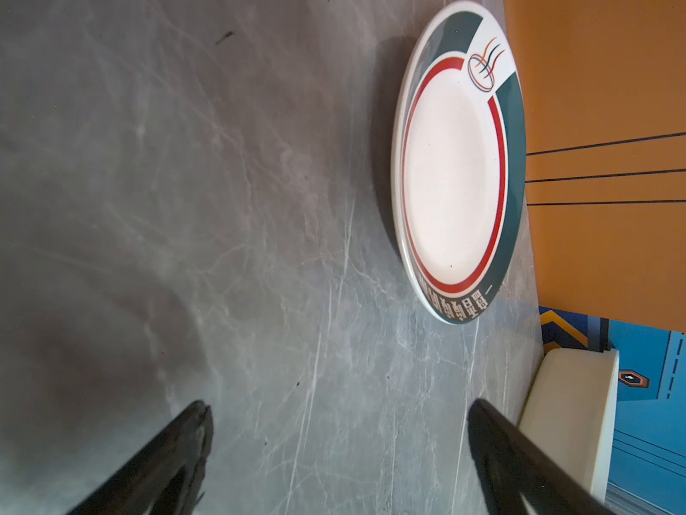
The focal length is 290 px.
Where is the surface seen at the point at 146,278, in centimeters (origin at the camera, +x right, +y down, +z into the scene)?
(-6.6, 0.6, 9.6)

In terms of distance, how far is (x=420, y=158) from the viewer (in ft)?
0.62

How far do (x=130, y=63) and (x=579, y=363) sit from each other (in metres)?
0.61

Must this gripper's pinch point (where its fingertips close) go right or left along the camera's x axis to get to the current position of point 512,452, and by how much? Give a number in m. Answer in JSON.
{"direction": "right", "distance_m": 0.046}

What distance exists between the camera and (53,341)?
0.269ft

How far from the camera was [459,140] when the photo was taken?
0.736 feet

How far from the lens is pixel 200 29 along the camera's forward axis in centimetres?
9.9

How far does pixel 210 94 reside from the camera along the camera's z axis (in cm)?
10.3

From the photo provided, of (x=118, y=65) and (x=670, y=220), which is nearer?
(x=118, y=65)

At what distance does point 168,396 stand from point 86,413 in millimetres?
22

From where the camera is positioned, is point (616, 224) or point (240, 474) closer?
point (240, 474)

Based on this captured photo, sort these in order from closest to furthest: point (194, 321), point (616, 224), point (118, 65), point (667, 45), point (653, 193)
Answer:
1. point (118, 65)
2. point (194, 321)
3. point (667, 45)
4. point (653, 193)
5. point (616, 224)

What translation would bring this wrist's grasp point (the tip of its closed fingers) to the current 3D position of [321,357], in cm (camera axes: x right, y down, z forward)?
(-1.0, 0.0, 5.8)

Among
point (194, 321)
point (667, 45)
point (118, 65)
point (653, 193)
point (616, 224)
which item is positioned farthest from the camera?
point (616, 224)

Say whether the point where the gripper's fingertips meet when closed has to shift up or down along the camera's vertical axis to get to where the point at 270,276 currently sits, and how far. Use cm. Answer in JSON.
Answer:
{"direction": "up", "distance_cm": 4.2}

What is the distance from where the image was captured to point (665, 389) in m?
0.48

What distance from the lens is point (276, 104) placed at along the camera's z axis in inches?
4.79

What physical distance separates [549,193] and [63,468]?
49.6 cm

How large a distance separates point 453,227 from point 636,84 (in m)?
0.24

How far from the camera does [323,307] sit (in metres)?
0.15

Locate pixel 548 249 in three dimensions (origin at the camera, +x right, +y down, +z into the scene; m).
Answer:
(0.314, -0.012, 0.445)

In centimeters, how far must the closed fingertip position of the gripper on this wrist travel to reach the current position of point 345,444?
9.6

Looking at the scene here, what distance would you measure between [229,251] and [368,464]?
16.2 centimetres

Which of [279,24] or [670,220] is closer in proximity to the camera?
[279,24]

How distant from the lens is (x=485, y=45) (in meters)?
0.21

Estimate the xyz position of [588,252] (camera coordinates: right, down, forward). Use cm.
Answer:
(34.8, -0.7, 41.2)

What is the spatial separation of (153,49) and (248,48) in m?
0.03
